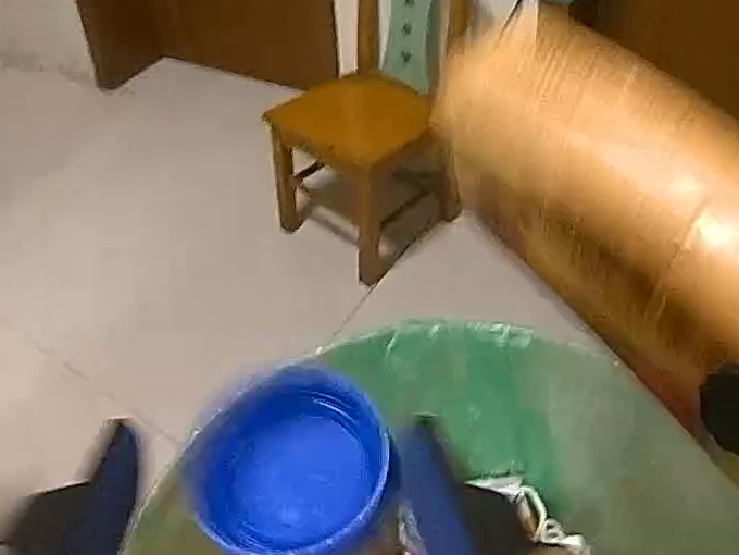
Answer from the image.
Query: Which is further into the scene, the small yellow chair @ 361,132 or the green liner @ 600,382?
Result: the small yellow chair
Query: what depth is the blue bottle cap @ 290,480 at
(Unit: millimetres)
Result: 117 mm
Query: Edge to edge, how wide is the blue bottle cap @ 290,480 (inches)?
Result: 1.5 in
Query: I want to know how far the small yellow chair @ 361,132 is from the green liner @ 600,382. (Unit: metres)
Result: 0.947 m
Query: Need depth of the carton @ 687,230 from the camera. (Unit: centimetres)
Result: 10.0 cm
